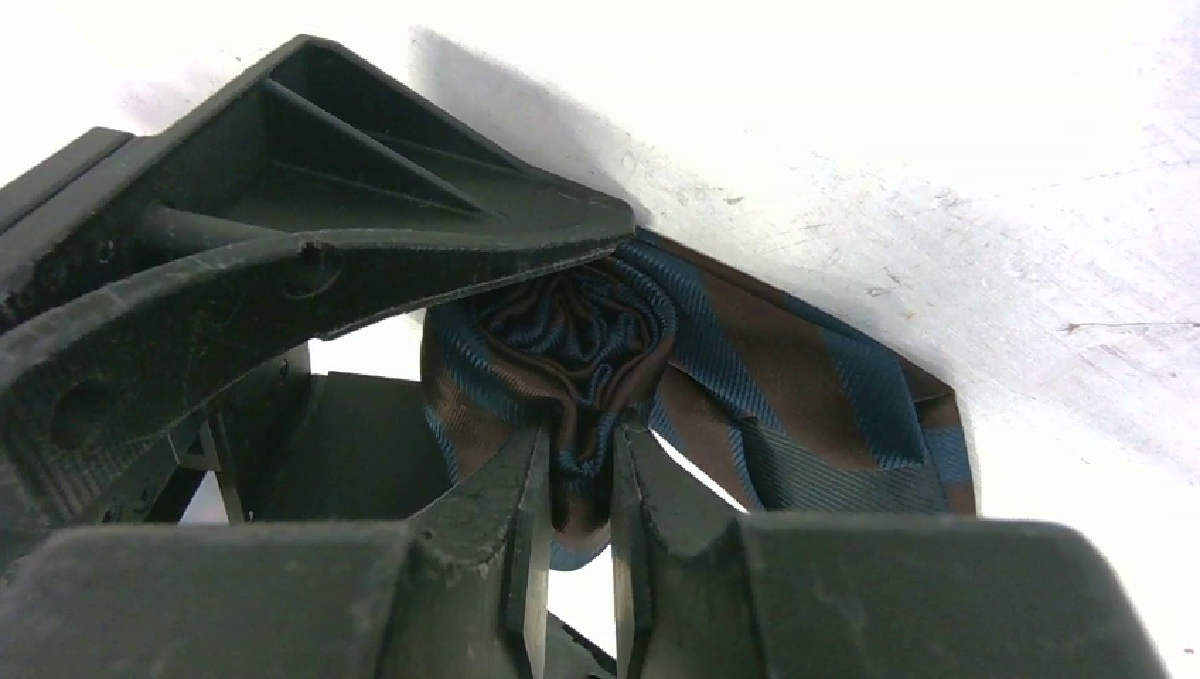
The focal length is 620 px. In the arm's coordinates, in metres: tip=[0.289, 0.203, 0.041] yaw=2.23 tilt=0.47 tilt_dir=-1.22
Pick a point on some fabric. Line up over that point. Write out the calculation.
Fabric: at (814, 423)
Spot straight below the gripper: (640, 327)
Error right in the image ~ 0.052 m
Error up in the image ~ 0.002 m
Image right, in the arm's axes = (cos(yaw), sin(yaw)) = (cos(2.23), sin(2.23)) = (-0.612, 0.790)
Image up, in the arm's axes = (-sin(yaw), cos(yaw)) = (-0.790, -0.612)
Move = error right * image right + error up * image up = 0.052 * (-0.612, 0.790) + 0.002 * (-0.790, -0.612) = (-0.033, 0.040) m
Target = tip + move = (0.289, 0.203) + (-0.033, 0.040) = (0.256, 0.243) m
Length of the move = sqrt((-0.033)**2 + 0.040**2) = 0.052 m
Lined up before moving (within 0.02 m)? 0.052 >= 0.02, so no
